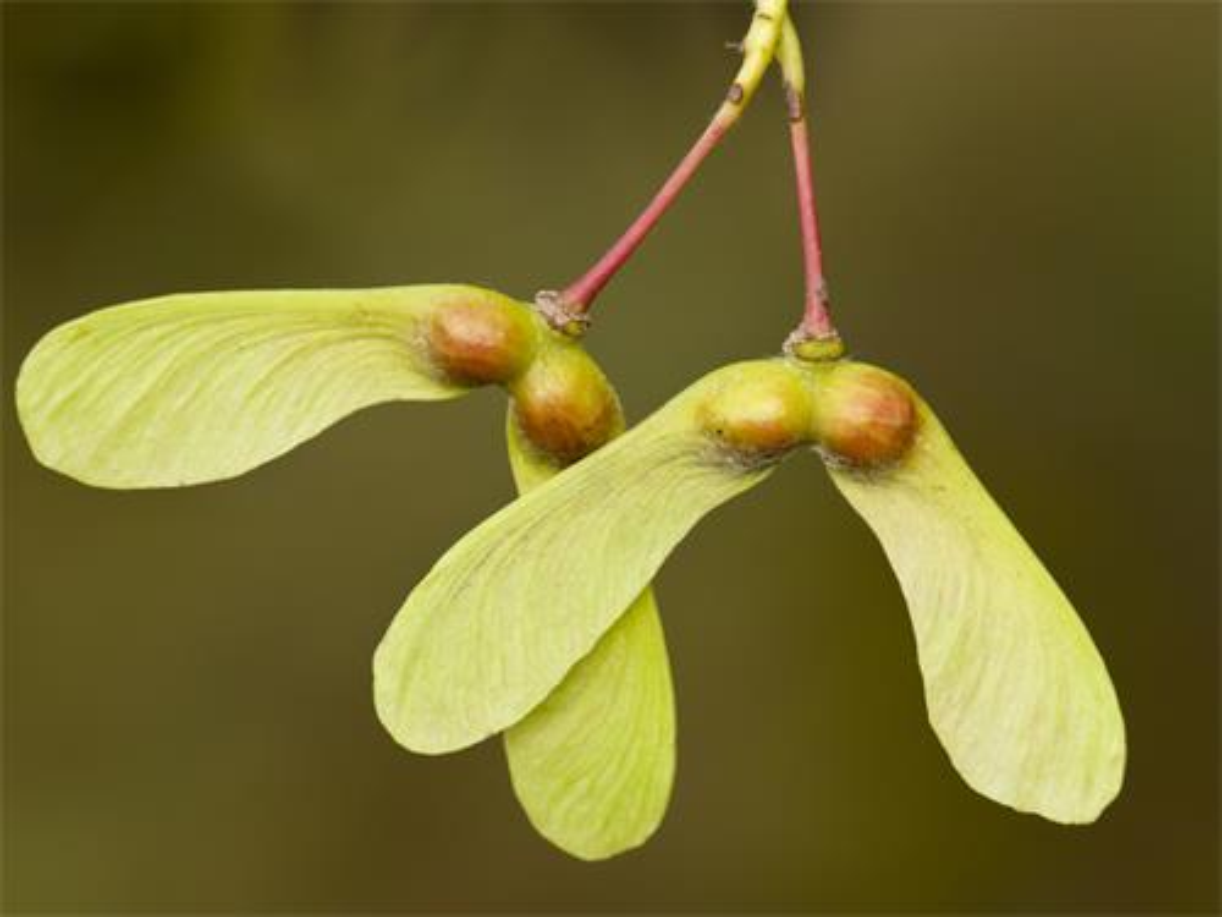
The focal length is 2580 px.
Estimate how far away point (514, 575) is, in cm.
17.0
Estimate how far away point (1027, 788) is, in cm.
17.0
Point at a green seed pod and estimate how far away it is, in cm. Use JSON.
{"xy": [565, 404], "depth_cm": 17.2}
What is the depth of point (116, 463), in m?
0.17
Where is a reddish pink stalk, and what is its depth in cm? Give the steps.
Location: (807, 226)
Edge pixels: (793, 89), (819, 336)
Size in pixels = √((819 − 793)² + (336 − 89)²) = 248 px
Actual size ≈ 1.6 cm
Depth = focal length × actual size / size in pixels = 2580 × 1.6 / 248 = 16.6 cm
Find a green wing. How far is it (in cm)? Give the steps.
Location: (223, 377)
Edge pixels: (23, 421), (502, 299)
Size in pixels = √((502 − 23)² + (421 − 299)²) = 494 px
Actual size ≈ 3.3 cm
Depth = focal length × actual size / size in pixels = 2580 × 3.3 / 494 = 17.2 cm
